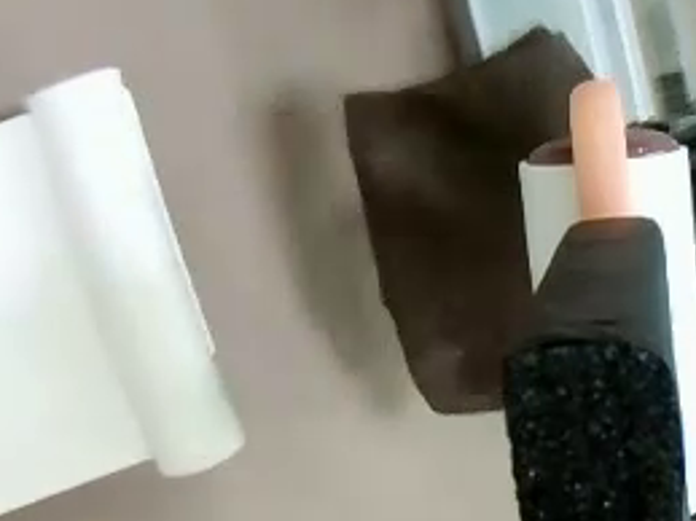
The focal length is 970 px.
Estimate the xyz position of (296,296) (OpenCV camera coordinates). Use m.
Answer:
(-0.024, 0.016, 0.446)

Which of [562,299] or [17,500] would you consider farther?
[17,500]

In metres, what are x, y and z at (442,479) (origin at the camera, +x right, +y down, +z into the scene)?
(0.050, 0.120, 0.526)

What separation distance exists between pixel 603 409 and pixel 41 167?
0.661 feet

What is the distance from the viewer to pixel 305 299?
45.0 centimetres

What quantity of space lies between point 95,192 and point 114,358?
0.046m

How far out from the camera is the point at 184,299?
25.9 cm

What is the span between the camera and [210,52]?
0.417 meters

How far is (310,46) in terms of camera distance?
1.572 ft

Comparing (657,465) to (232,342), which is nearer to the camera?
(657,465)

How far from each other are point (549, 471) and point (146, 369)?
0.179 metres

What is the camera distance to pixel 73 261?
10.23 inches

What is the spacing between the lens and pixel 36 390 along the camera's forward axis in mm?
264

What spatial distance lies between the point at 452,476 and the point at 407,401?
6.3 cm

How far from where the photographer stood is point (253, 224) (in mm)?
429

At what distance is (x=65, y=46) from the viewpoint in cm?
35.0

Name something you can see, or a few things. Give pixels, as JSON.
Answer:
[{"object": "white roll", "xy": [678, 283]}]
